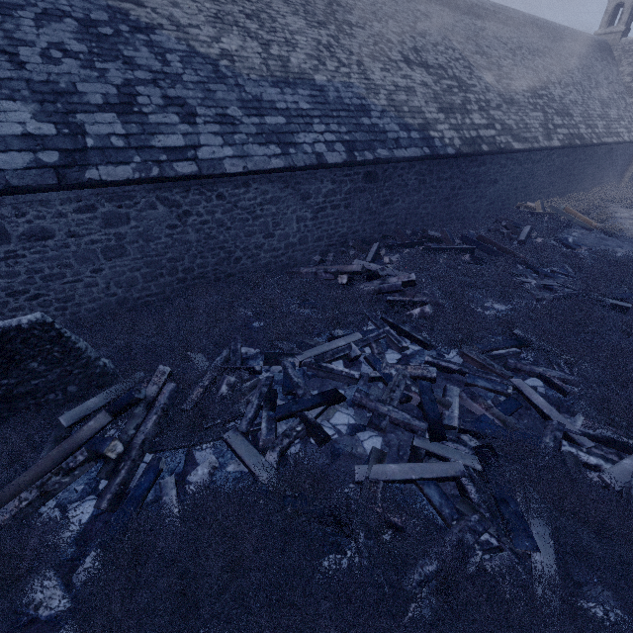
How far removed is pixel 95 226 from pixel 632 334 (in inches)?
429

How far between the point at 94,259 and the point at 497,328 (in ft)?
26.5

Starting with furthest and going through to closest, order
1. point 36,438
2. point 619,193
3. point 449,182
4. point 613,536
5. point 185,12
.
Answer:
point 619,193, point 449,182, point 185,12, point 36,438, point 613,536

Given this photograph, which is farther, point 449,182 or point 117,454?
point 449,182

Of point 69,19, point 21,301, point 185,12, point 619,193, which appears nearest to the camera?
point 21,301

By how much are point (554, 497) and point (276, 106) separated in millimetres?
9139

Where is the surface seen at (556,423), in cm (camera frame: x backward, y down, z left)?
(-447, 152, -339)

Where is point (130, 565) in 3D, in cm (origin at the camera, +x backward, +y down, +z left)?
(-291, 228, 171)

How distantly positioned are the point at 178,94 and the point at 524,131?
44.9 feet

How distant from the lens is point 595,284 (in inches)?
307

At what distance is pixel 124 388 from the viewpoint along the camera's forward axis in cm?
477

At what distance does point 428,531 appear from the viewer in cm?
324

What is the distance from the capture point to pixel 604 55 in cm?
2262

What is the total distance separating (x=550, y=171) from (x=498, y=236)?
808 centimetres

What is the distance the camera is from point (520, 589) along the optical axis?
2.70 meters

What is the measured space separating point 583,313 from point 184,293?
27.9 ft

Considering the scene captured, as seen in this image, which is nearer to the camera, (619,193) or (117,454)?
(117,454)

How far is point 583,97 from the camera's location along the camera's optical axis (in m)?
17.7

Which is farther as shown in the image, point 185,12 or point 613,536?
point 185,12

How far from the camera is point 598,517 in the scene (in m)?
3.13

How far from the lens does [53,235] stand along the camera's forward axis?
5.66 meters

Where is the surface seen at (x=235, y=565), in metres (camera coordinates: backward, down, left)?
(-2.99, 2.35, 0.76)

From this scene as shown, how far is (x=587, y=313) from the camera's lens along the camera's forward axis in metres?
6.97
